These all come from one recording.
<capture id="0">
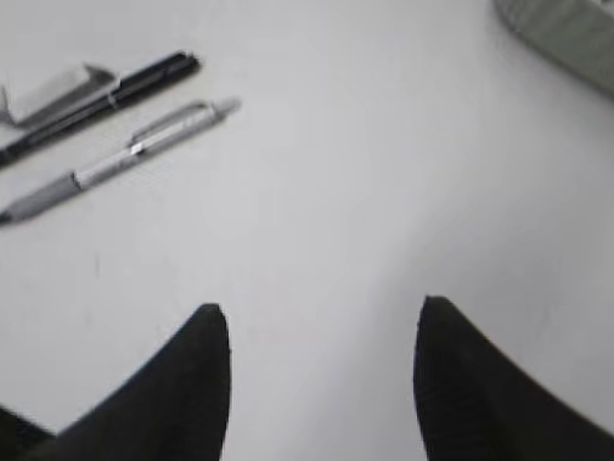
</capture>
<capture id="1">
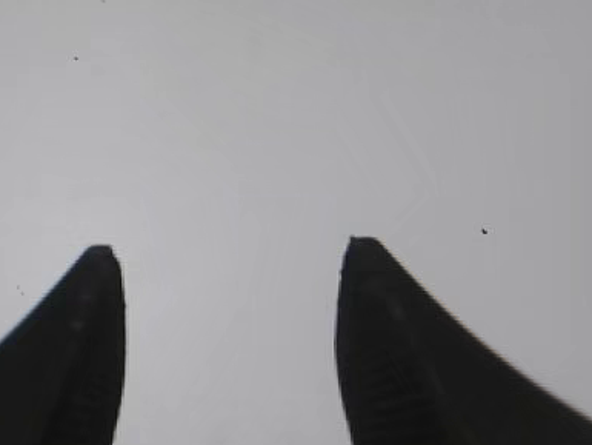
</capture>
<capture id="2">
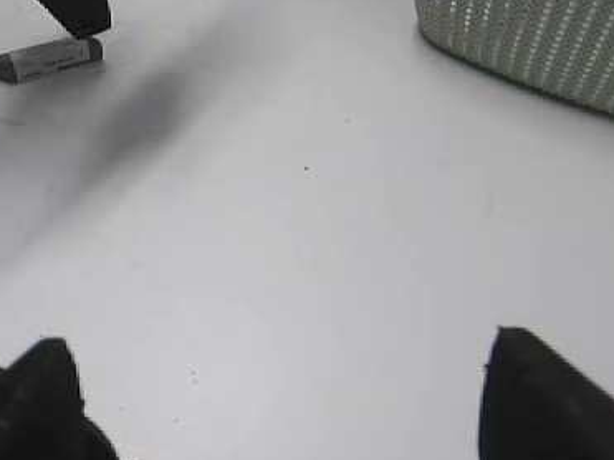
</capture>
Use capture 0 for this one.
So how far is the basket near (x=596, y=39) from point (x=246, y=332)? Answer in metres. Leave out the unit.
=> 0.217
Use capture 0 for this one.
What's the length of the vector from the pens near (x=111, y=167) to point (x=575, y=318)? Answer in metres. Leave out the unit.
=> 0.257
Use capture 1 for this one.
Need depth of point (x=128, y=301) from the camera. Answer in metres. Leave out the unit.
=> 0.347
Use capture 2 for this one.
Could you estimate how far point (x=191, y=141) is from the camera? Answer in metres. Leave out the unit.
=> 0.457
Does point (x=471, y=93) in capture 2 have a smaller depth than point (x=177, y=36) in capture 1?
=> no
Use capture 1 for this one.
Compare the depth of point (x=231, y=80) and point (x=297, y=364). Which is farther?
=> point (x=231, y=80)
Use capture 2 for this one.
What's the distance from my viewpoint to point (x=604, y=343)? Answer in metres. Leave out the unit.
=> 0.389
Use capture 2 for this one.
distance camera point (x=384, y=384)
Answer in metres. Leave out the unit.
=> 0.369
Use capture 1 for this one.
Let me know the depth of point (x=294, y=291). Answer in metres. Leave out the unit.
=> 0.353
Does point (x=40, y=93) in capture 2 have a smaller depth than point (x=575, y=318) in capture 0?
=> no
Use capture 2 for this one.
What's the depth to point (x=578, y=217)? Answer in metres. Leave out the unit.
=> 0.438
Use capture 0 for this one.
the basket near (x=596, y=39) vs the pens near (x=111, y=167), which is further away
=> pens
